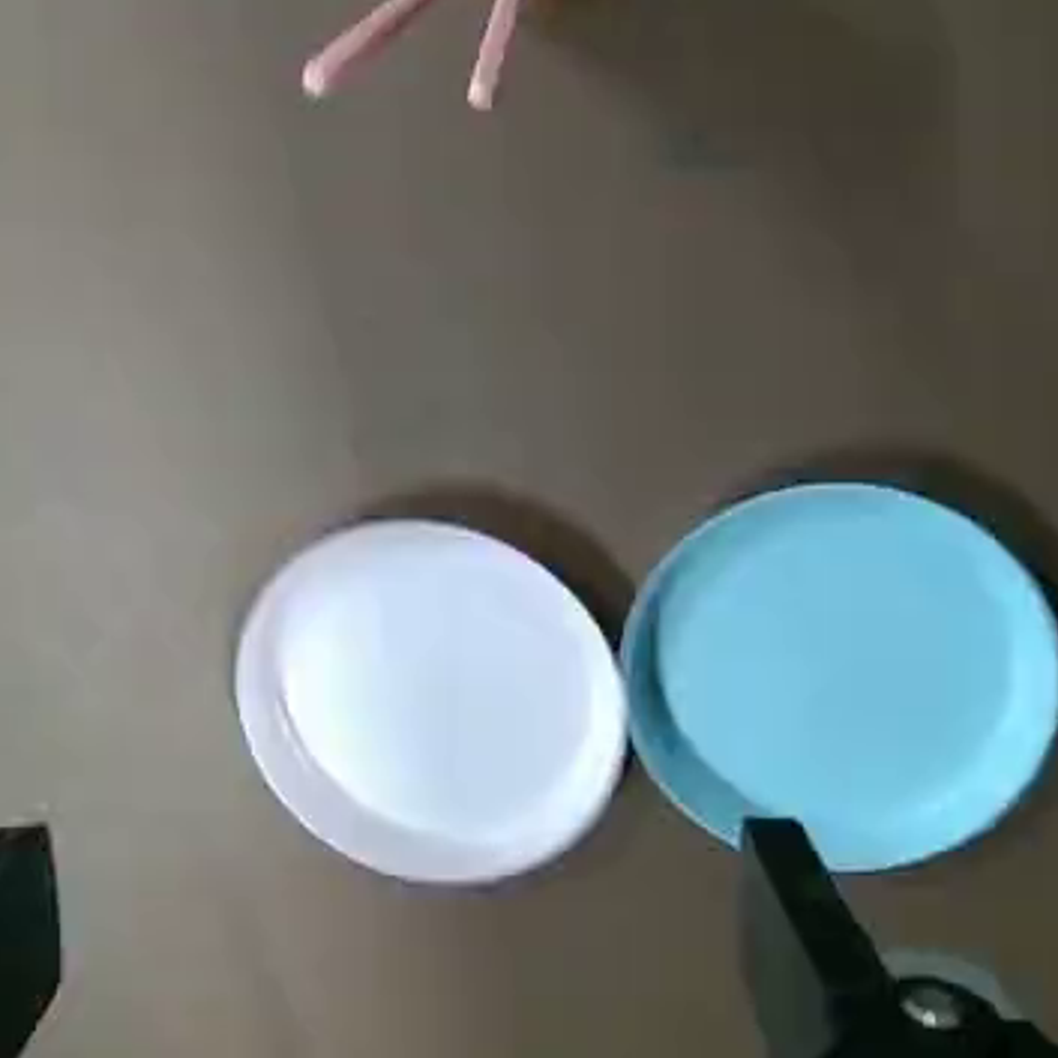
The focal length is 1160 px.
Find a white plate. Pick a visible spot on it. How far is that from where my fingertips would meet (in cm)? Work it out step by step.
Where the fingertips would meet: at (407, 831), depth ≈ 15.6 cm
White plate: at (430, 702), depth ≈ 55.5 cm
Forward = object depth - fingertip depth = 55.5 - 15.6 = 39.9 cm
Right of the fingertips ≈ -1.1 cm
Down from the fingertips ≈ 7.8 cm
Total distance = sqrt(forward^2 + right^2 + down^2) = sqrt(39.9^2 + (-1.1)^2 + 7.8^2) = 40.7 cm
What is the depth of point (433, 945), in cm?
59.7
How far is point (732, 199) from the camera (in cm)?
47.5
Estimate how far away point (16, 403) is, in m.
0.563
